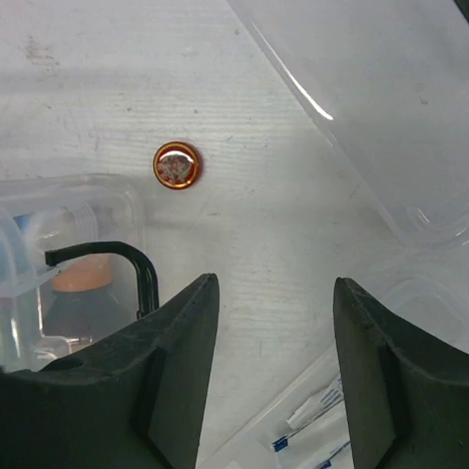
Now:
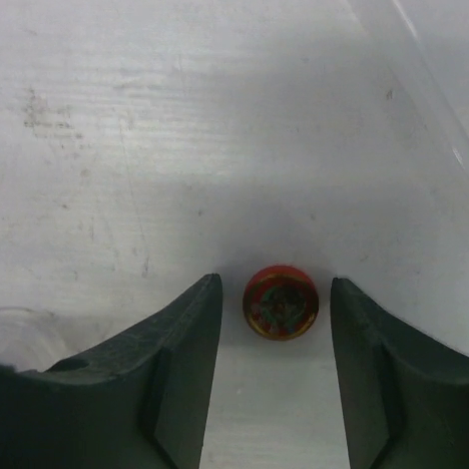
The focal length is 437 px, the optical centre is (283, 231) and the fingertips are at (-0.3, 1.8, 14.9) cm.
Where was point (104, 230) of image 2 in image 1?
[72, 123]
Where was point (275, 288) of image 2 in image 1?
[171, 152]
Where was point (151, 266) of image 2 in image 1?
[100, 145]
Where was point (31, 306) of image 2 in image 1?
[28, 172]
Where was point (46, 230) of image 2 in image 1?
[38, 123]
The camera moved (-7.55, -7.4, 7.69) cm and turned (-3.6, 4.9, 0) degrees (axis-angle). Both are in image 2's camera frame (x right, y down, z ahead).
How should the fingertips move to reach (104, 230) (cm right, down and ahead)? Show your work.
In image 1: (72, 123)
Lens distortion: small
Without the rotation = (72, 123) rotated by (3.6, -4.9, 0) degrees = (19, 87)
Shift in y = 87 - 230 = -143 px
Pixels from centre = 87 - 231 = -144 px
Depth = (focal length * move down - pixels from centre * move ahead) / shift = (437 * (-7.4) - (-144) * 7.69) / (-143) = (-3233.8 - (-1107.36)) / (-143) = -2126.44 / (-143) = 14.9 cm
Right of the camera = (x - centre x) * depth / focal length = (104 - 283) * 14.9 / 437 = -6.1 cm
Down from the camera = (y - centre y) * depth / focal length = (230 - 231) * 14.9 / 437 = 0.0 cm
Offset = (right, down, depth) - fingertips = (-6.1, 0.0, 14.9) - (-0.3, 1.8, 14.9) = (-5.8, -1.8, 0.0) cm
Would closing now pinch that exact spot? no
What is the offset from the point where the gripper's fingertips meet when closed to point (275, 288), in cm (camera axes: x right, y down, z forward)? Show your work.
In image 1: (171, 152)
Lens distortion: small
Without the rotation = (171, 152) rotated by (3.6, -4.9, 0) degrees = (128, 121)
Shift in y = 121 - 288 = -167 px
Pixels from centre = 121 - 231 = -110 px
Depth = (focal length * move down - pixels from centre * move ahead) / shift = (437 * (-7.4) - (-110) * 7.69) / (-167) = (-3233.8 - (-845.9)) / (-167) = -2387.9 / (-167) = 14.3 cm
Right of the camera = (x - centre x) * depth / focal length = (275 - 283) * 14.3 / 437 = -0.3 cm
Down from the camera = (y - centre y) * depth / focal length = (288 - 231) * 14.3 / 437 = 1.9 cm
Offset = (right, down, depth) - fingertips = (-0.3, 1.9, 14.3) - (-0.3, 1.8, 14.9) = (0.0, 0.1, -0.6) cm
Would closing now pinch that exact spot? yes
